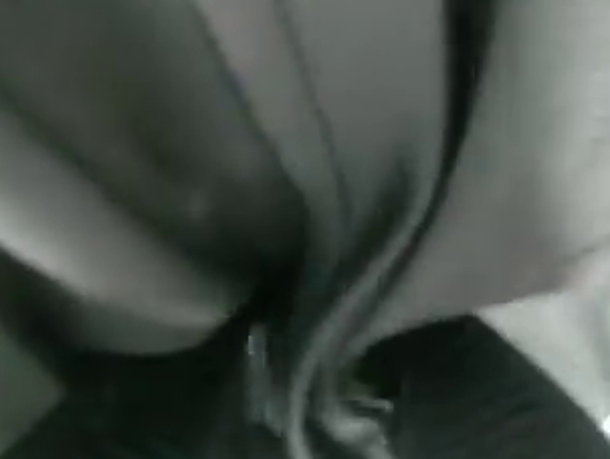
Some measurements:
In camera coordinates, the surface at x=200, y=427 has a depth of 4 inches.
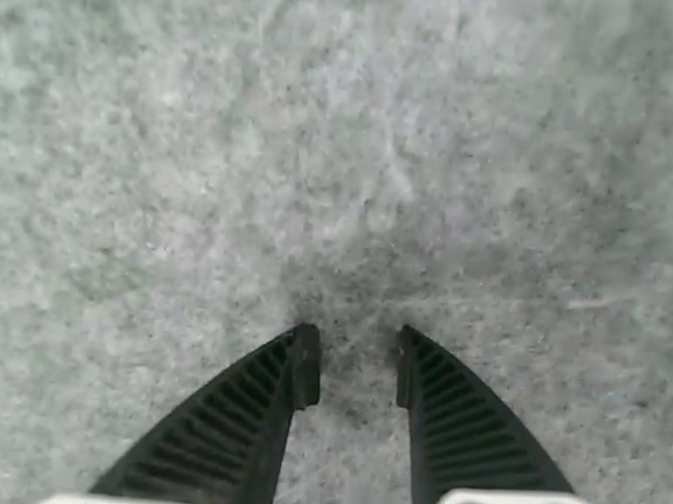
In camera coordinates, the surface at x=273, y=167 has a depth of 4 inches.
